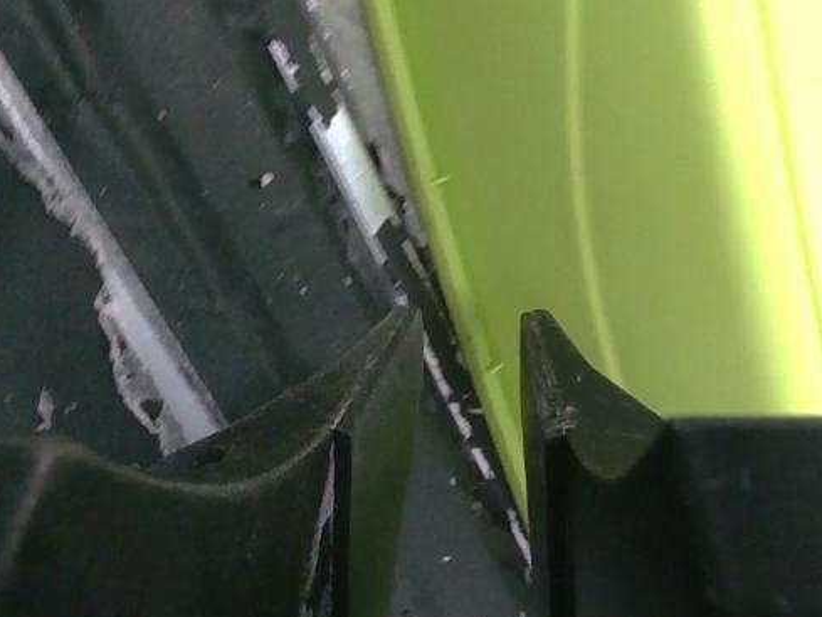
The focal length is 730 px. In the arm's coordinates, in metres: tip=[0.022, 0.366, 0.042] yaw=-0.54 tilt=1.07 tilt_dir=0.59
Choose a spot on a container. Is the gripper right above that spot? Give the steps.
Container: at (784, 88)
Spot straight below the gripper: (386, 317)
Error right in the picture ≈ 0.046 m
Error up in the picture ≈ 0.048 m
Picture right, in the arm's axes = (cos(yaw), sin(yaw)) = (cos(-0.54), sin(-0.54)) = (0.858, -0.514)
Picture up, in the arm's axes = (-sin(yaw), cos(yaw)) = (0.514, 0.858)
Move = error right · picture right + error up · picture up = 0.046 · (0.858, -0.514) + 0.048 · (0.514, 0.858) = (0.064, 0.018) m
Target = tip + move = (0.022, 0.366) + (0.064, 0.018) = (0.086, 0.384) m
Distance to move = √(0.064² + 0.018²) = 0.066 m
Lined up (within 0.02 m)? 0.066 ≥ 0.02, so no
